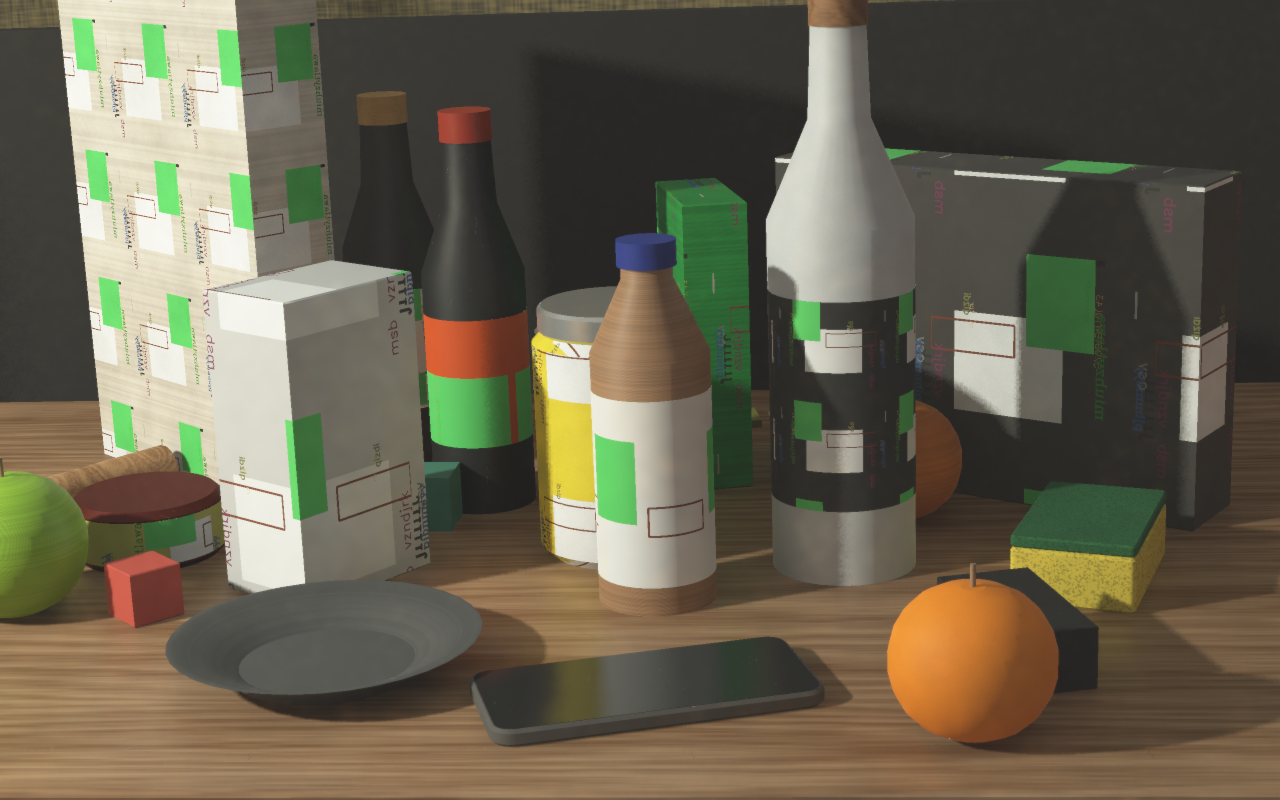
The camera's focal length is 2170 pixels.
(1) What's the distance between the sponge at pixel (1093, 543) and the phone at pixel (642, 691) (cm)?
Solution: I'd say 24.7 cm.
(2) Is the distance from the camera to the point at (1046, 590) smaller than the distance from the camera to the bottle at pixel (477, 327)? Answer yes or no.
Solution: Yes.
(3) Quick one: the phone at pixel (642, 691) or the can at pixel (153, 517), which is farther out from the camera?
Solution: I'd go with the can.
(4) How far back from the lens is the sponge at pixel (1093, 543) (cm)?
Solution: 106.4 cm from the camera.
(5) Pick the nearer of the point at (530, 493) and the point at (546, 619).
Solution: The point at (546, 619), I think.
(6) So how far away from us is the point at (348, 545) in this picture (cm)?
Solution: I'd estimate 112.8 cm.
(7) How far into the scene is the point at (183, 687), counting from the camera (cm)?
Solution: The depth is 102.0 cm.
